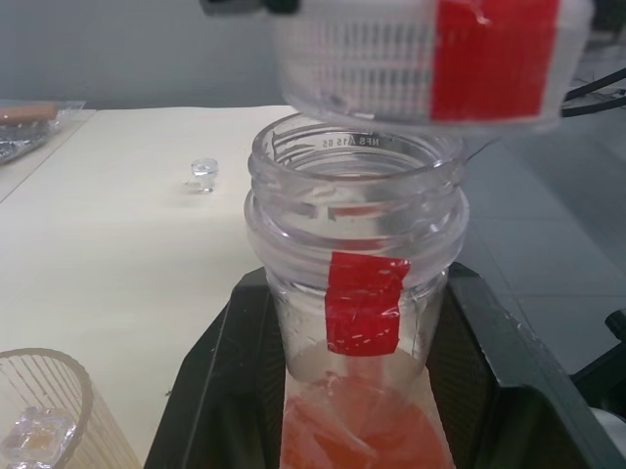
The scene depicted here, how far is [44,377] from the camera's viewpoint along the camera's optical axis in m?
0.15

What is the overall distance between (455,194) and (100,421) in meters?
0.14

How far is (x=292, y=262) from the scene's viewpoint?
0.06m

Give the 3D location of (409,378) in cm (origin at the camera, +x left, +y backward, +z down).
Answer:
(-1.9, -7.6, 2.8)

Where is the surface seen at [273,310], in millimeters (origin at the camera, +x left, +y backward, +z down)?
(8, -72, 14)

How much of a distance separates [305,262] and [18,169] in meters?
0.53

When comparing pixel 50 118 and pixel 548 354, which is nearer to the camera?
pixel 548 354

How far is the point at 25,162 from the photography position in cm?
46.2

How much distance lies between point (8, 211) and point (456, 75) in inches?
18.01

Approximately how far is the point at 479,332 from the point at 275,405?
36 millimetres

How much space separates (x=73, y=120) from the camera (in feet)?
1.86

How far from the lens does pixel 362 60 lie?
0.201ft

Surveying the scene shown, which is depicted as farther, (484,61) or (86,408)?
(86,408)

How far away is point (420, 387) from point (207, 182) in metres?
0.37

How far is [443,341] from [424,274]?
1.8 centimetres

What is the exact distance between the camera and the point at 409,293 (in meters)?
0.06

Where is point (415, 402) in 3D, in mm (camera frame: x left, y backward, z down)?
(-21, -80, 35)

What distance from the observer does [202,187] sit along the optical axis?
0.41 meters

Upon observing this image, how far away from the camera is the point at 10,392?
0.15 m

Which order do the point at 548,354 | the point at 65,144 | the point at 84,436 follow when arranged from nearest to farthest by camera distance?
the point at 548,354, the point at 84,436, the point at 65,144

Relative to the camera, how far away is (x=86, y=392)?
134 millimetres

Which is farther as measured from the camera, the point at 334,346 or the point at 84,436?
the point at 84,436

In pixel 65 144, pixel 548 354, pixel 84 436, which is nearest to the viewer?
pixel 548 354
